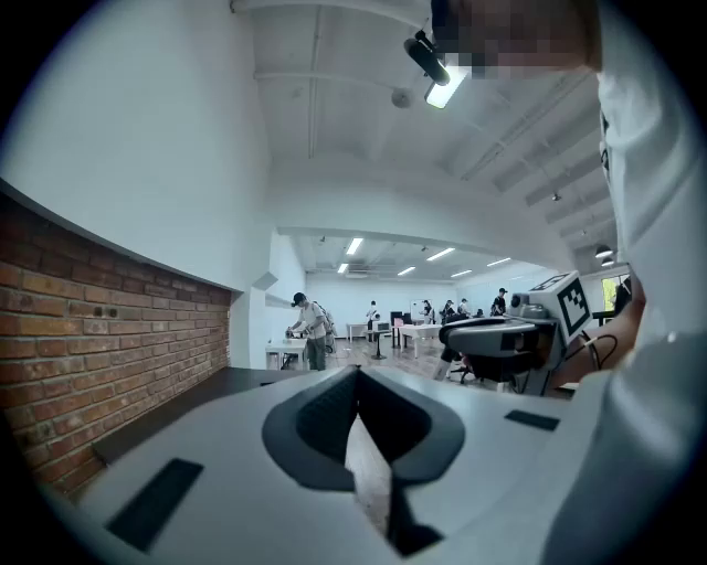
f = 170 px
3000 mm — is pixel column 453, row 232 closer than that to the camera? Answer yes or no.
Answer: Yes
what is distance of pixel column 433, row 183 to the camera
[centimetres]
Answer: 216.9
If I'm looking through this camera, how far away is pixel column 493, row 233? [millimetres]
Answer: 2314
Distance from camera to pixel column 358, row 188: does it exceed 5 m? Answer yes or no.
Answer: No
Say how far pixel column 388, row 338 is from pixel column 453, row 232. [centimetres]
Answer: 426.5
